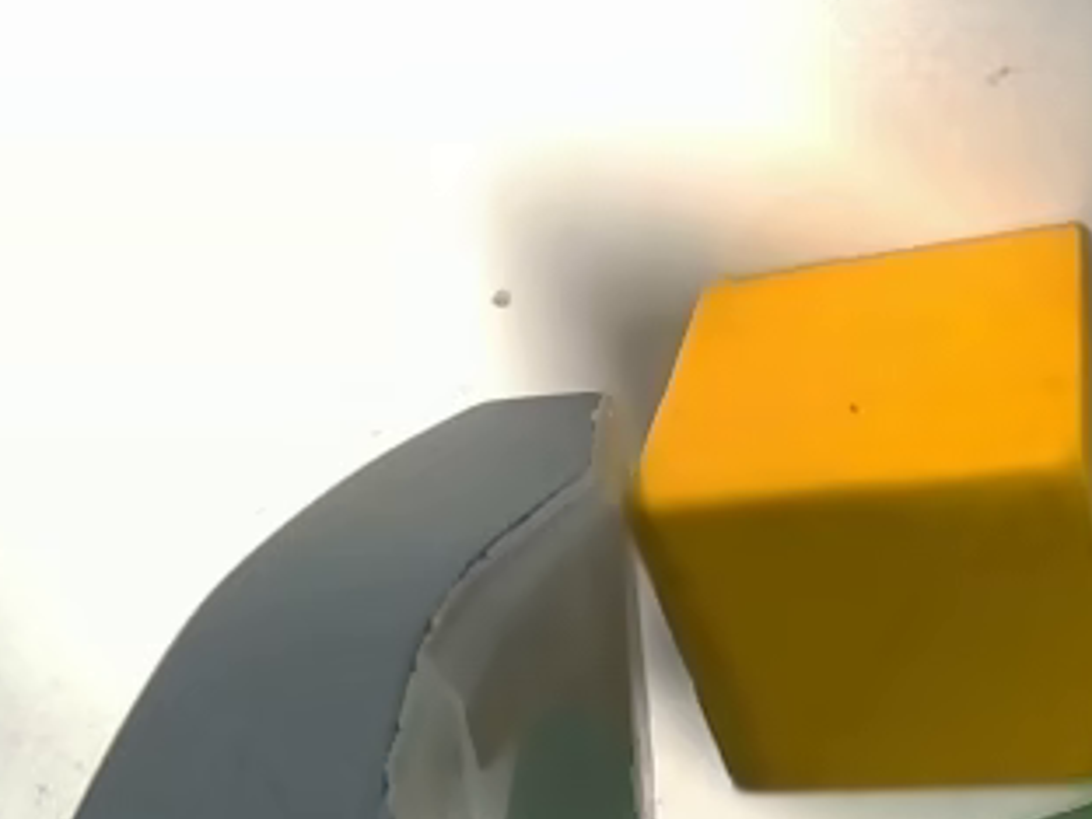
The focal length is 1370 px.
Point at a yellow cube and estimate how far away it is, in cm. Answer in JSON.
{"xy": [894, 516], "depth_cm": 11.1}
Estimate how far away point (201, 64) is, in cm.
15.0
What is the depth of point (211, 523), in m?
0.199
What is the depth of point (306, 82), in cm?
14.8
